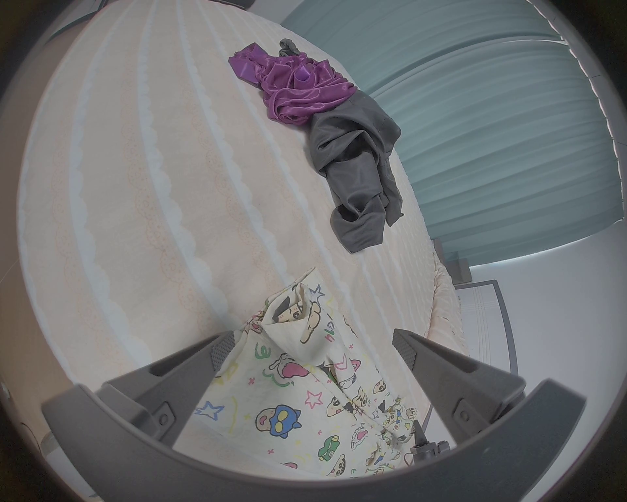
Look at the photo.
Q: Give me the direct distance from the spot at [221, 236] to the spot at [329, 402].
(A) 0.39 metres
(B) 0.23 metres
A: (B) 0.23 metres
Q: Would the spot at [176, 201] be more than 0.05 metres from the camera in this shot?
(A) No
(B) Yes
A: (B) Yes
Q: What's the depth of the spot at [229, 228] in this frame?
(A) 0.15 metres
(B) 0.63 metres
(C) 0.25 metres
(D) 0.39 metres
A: (A) 0.15 metres
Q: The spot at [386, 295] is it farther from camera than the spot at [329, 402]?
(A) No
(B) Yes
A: (B) Yes
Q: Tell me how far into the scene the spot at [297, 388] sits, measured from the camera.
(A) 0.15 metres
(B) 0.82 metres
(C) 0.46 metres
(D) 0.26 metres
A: (A) 0.15 metres
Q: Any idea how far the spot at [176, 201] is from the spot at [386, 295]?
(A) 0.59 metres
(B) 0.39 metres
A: (B) 0.39 metres
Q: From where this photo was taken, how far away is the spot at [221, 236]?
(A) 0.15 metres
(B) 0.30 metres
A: (A) 0.15 metres
